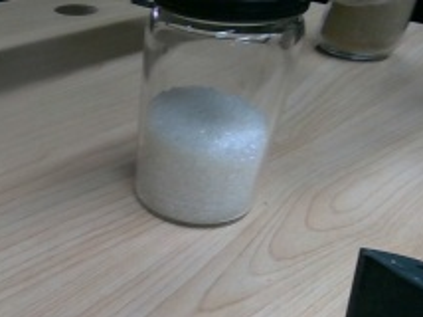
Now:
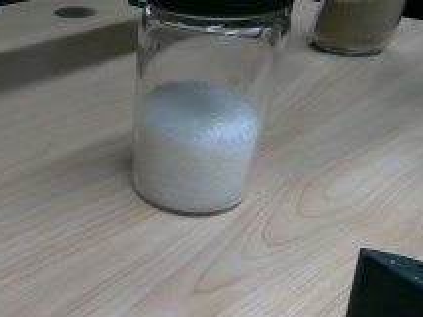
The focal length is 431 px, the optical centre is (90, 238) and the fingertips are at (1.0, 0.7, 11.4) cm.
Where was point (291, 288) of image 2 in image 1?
[300, 307]
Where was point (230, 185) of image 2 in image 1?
[236, 196]
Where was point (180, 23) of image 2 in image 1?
[189, 27]
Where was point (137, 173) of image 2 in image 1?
[140, 181]
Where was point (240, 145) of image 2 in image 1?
[248, 155]
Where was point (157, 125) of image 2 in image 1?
[162, 133]
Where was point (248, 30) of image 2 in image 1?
[260, 36]
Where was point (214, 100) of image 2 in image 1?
[221, 107]
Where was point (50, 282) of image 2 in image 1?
[49, 297]
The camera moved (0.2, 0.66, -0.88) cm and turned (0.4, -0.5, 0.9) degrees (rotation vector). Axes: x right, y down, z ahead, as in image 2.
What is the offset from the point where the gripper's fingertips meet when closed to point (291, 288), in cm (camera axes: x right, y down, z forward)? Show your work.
Same point in image 1: (300, 307)
Lens distortion: small
Without the rotation = (300, 307) rotated by (-0.4, 0.5, -0.9) degrees = (306, 307)
Parallax in y = 307 - 288 = 19 px
Pixels from centre = 307 - 238 = 69 px
Depth = (focal length · move down - pixels from centre · move ahead) / parallax = (431 · 0.66 - 69 · (-0.88)) / 19 = (284.46 - (-60.72)) / 19 = 345.18 / 19 = 18.2 cm
Right of the camera = (x - centre x) · depth / focal length = (291 - 90) · 18.2 / 431 = 8.5 cm
Down from the camera = (y - centre y) · depth / focal length = (288 - 238) · 18.2 / 431 = 2.1 cm
Offset = (right, down, depth) - fingertips = (8.5, 2.1, 18.2) - (1.0, 0.7, 11.4) = (7.5, 1.4, 6.8) cm
Between the fingers? no
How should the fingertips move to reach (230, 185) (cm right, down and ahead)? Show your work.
Same point in image 1: (236, 196)
Lens distortion: small
Without the rotation = (236, 196) rotated by (-0.4, 0.5, -0.9) degrees = (239, 197)
Parallax in y = 197 - 185 = 12 px
Pixels from centre = 197 - 238 = -41 px
Depth = (focal length · move down - pixels from centre · move ahead) / parallax = (431 · 0.66 - (-41) · (-0.88)) / 12 = (284.46 - 36.08) / 12 = 248.38 / 12 = 20.7 cm
Right of the camera = (x - centre x) · depth / focal length = (230 - 90) · 20.7 / 431 = 6.7 cm
Down from the camera = (y - centre y) · depth / focal length = (185 - 238) · 20.7 / 431 = -2.5 cm
Offset = (right, down, depth) - fingertips = (6.7, -2.5, 20.7) - (1.0, 0.7, 11.4) = (5.7, -3.2, 9.3) cm
Between the fingers? no
